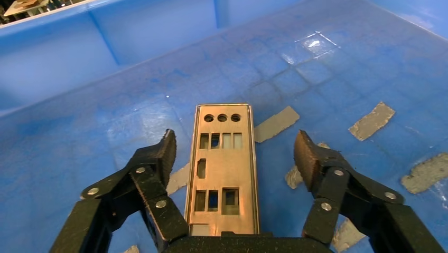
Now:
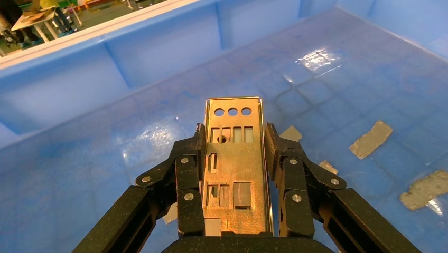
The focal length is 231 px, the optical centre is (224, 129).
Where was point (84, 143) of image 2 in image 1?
[67, 121]
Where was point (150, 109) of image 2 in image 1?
[139, 88]
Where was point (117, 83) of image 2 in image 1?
[104, 59]
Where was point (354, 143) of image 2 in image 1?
[354, 125]
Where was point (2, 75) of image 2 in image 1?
out of view
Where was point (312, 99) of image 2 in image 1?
[311, 79]
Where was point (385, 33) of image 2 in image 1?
[388, 15]
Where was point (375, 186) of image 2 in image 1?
[376, 168]
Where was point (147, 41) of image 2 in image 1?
[137, 13]
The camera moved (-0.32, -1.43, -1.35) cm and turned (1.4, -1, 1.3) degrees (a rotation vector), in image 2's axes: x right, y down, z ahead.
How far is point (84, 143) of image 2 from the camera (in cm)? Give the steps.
Same point in image 1: (67, 121)
Lens distortion: small
Without the rotation = (67, 121) rotated by (-1.4, 1, -1.3) degrees = (73, 130)
Disparity in y = 130 - 143 = -13 px
Pixels from centre = 130 - 129 = 1 px
Depth = (focal length * move down - pixels from centre * move ahead) / disparity = (231 * (-1.43) - 1 * (-1.35)) / (-13) = (-330.33 - (-1.35)) / (-13) = -328.98 / (-13) = 25.3 cm
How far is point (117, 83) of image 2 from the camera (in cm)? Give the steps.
Same point in image 1: (104, 59)
Lens distortion: small
Without the rotation = (104, 59) rotated by (-1.4, 1, -1.3) degrees = (108, 68)
Disparity in y = 68 - 83 = -15 px
Pixels from centre = 68 - 129 = -61 px
Depth = (focal length * move down - pixels from centre * move ahead) / disparity = (231 * (-1.43) - (-61) * (-1.35)) / (-15) = (-330.33 - 82.35) / (-15) = -412.68 / (-15) = 27.5 cm
